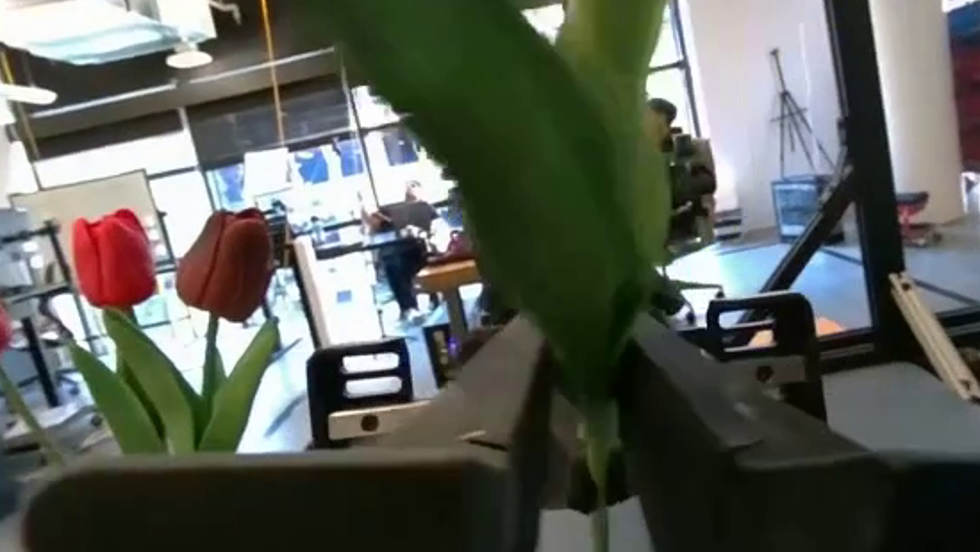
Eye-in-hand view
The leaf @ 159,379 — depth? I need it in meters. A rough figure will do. 0.25 m.
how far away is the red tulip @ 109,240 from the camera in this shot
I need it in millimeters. 267 mm.
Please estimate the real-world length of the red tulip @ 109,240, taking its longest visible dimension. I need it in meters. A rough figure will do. 0.04 m.
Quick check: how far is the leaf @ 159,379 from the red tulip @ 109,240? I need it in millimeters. 70 mm.
